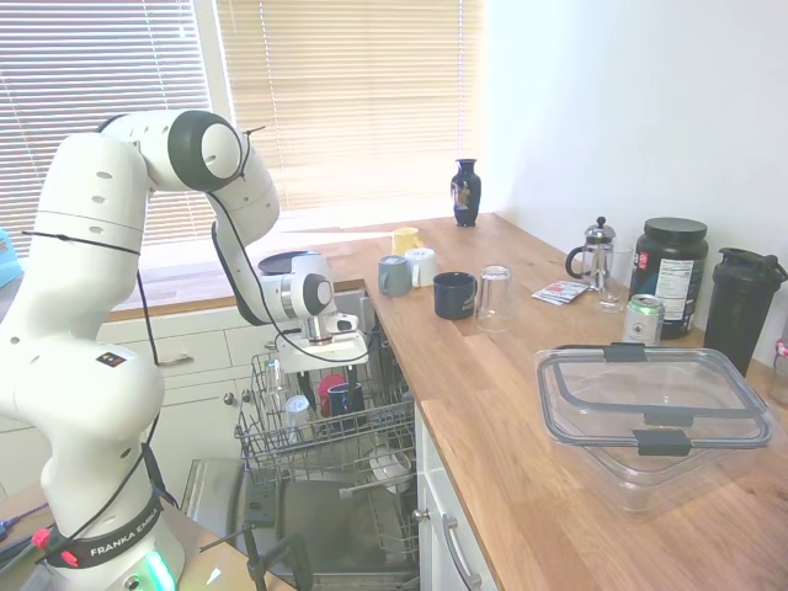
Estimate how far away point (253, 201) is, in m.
0.77
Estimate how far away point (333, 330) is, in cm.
104.9
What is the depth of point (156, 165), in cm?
61.7
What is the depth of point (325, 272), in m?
1.05
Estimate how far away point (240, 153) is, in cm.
64.7
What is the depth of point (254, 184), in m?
0.76
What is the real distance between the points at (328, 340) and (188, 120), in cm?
57.4
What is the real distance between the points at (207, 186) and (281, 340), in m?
0.52
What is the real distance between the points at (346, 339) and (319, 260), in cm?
18.4
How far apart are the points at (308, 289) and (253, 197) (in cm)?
23.6
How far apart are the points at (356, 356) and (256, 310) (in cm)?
24.4
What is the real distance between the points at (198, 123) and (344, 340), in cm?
58.5
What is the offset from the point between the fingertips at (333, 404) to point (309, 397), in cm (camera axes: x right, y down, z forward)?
-5.1, -2.0, -1.3
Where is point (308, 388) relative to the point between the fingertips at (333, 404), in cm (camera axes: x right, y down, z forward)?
-5.4, -4.0, -1.5
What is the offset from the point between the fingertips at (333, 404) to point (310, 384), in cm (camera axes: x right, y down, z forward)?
-4.9, -4.8, -1.3
